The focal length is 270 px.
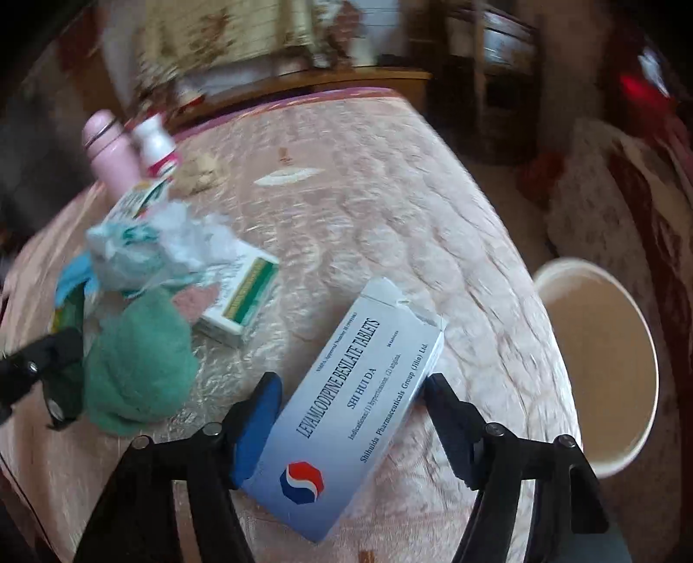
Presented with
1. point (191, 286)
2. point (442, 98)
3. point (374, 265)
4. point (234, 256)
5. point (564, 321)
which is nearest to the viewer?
point (191, 286)

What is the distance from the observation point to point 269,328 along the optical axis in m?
0.15

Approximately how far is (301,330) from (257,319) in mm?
29

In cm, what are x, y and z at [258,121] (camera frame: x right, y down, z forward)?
(-16.9, -33.8, 38.1)

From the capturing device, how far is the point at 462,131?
3.265 ft

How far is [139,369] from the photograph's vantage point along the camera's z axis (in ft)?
0.28

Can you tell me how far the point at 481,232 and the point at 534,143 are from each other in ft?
4.27

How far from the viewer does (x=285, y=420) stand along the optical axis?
101mm

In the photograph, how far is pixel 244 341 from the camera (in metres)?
0.14

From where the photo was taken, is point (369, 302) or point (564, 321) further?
point (564, 321)

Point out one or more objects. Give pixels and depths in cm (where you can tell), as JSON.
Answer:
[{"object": "tablet box", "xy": [346, 402], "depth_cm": 10.4}, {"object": "seemingly empty bin", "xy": [597, 359]}]

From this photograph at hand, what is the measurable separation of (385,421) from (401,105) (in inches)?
18.79

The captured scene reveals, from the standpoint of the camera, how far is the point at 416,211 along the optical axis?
0.631 feet

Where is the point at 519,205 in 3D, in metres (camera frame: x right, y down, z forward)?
(0.668, -0.397, 0.846)

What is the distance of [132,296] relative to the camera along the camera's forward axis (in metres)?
0.09

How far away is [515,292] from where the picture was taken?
0.15 meters

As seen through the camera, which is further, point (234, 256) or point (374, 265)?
point (374, 265)

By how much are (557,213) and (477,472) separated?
35.34 inches
